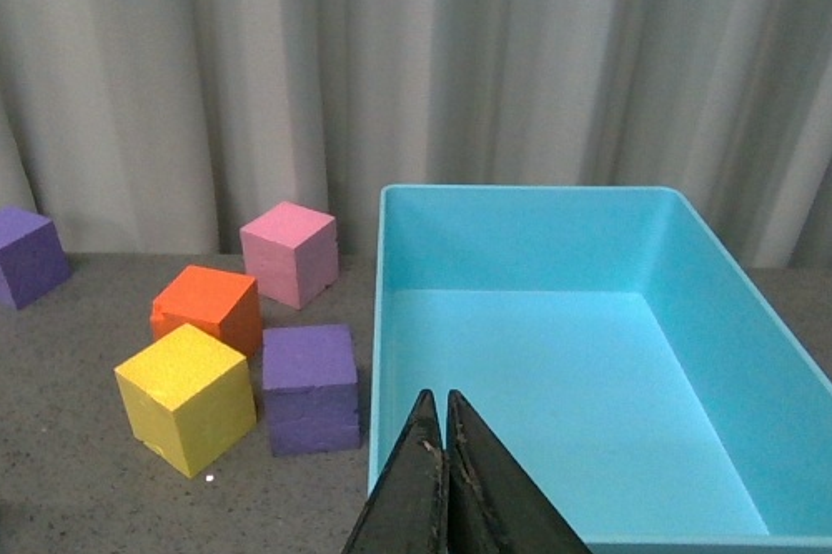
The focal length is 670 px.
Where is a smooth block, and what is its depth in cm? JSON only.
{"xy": [292, 243], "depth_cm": 54.2}
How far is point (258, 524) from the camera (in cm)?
38.7
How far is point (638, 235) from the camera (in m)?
0.555
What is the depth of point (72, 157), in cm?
60.8
